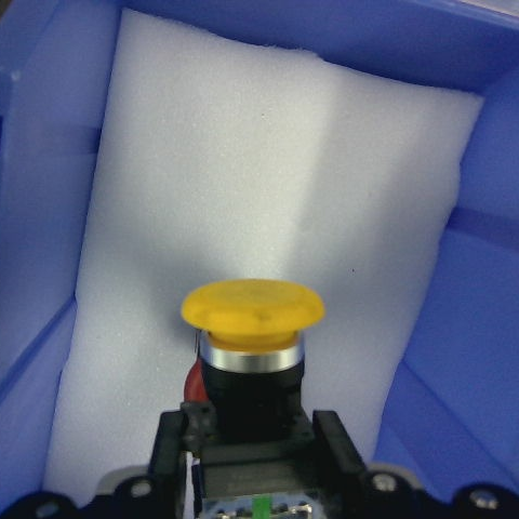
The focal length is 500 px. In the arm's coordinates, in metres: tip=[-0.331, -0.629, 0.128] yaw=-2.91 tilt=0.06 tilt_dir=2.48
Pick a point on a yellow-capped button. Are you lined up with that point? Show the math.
Yellow-capped button: at (255, 316)
Spot straight below the gripper: (247, 440)
Offset right in the picture ≈ 0.003 m
Offset up in the picture ≈ 0.042 m
Picture right, in the arm's axes = (cos(yaw), sin(yaw)) = (cos(-2.91), sin(-2.91)) = (-0.973, -0.230)
Picture up, in the arm's axes = (-sin(yaw), cos(yaw)) = (0.230, -0.973)
Move = offset right * picture right + offset up * picture up = 0.003 * (-0.973, -0.230) + 0.042 * (0.230, -0.973) = (0.007, -0.042) m
Target = tip + move = (-0.331, -0.629) + (0.007, -0.042) = (-0.324, -0.671) m
Length of the move = sqrt(0.007^2 + (-0.042)^2) = 0.043 m
Lined up (within 0.02 m)? 0.043 >= 0.02, so no
